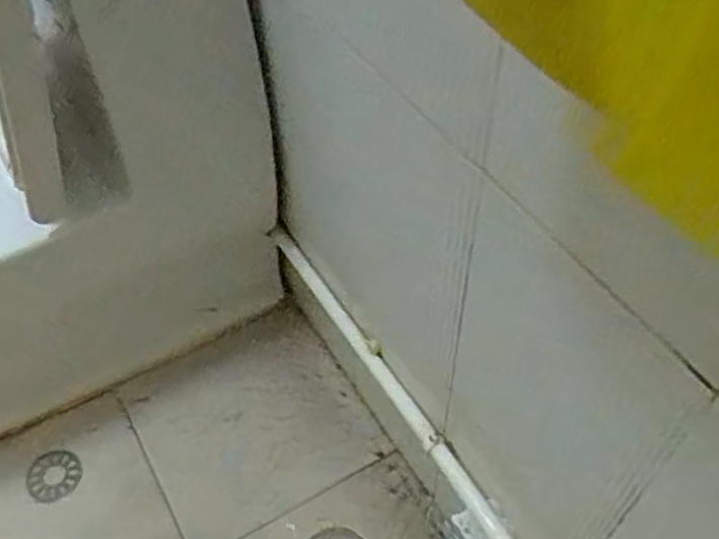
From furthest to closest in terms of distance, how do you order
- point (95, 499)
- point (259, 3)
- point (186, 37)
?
1. point (95, 499)
2. point (186, 37)
3. point (259, 3)

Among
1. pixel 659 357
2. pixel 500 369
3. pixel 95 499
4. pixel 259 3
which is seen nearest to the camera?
pixel 659 357

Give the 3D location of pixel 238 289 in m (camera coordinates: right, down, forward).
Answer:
(-0.180, 0.030, 1.061)

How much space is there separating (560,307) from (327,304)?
19.51 inches

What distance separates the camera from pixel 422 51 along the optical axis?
0.473 meters

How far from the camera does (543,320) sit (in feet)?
1.716

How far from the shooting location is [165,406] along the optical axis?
1049 millimetres

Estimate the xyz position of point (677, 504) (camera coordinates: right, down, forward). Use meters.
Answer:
(0.209, 0.155, 0.478)

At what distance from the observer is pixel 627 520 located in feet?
1.739

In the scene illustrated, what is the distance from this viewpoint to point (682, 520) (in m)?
0.483

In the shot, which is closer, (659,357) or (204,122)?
(659,357)

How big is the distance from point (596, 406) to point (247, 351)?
2.207 ft

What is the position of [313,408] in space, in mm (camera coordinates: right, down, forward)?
(-67, 204, 1043)

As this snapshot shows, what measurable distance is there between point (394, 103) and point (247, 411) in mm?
609

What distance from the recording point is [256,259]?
3.421 feet

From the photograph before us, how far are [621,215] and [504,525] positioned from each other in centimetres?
44.7

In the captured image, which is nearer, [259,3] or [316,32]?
[316,32]

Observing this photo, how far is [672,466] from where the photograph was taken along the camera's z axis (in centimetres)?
45.4

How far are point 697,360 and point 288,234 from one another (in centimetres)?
67.1

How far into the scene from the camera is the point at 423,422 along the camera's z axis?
2.680ft

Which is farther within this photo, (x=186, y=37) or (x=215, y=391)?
(x=215, y=391)

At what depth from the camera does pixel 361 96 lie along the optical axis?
629 millimetres

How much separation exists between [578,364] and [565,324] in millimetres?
30
